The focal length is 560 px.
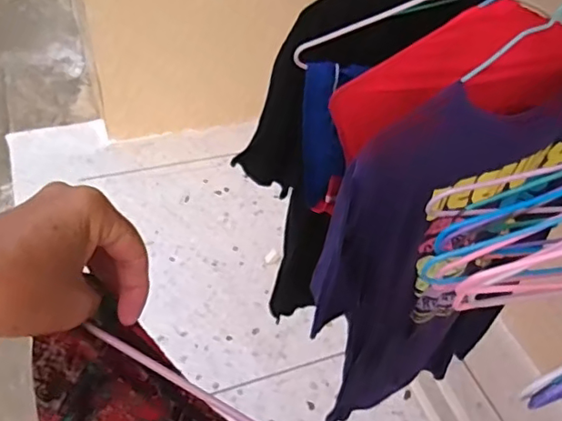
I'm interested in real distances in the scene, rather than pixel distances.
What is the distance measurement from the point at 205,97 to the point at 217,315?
0.81 meters

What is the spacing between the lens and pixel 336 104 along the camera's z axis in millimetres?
609

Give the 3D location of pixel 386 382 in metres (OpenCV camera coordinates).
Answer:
(0.196, 0.320, 1.027)

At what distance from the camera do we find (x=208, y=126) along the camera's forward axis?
2.07 meters

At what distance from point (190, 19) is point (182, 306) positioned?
92.0 centimetres

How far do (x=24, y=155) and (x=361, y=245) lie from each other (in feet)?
5.86

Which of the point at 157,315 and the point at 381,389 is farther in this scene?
the point at 157,315

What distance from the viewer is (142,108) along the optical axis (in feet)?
6.72

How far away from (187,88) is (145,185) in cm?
37.8

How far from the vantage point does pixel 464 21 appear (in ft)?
1.94

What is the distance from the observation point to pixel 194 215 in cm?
190.9

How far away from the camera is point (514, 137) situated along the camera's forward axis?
2.072 feet

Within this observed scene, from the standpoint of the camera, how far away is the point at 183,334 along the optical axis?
159.9 centimetres

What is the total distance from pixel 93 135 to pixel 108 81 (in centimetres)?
25.5

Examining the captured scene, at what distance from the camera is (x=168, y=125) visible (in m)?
2.09

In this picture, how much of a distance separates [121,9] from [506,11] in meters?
1.46

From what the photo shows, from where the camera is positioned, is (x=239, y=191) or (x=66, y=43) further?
(x=66, y=43)

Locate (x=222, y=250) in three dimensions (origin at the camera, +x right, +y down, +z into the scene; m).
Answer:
(-0.187, 0.129, 1.797)

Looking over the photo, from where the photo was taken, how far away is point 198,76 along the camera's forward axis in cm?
196.5

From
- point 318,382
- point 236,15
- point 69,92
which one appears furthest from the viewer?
point 69,92

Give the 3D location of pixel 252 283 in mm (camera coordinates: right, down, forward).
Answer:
(-87, 224, 1715)

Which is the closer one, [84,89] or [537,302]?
[537,302]

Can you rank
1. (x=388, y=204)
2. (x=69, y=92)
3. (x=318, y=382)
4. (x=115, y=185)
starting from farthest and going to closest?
(x=69, y=92)
(x=115, y=185)
(x=318, y=382)
(x=388, y=204)
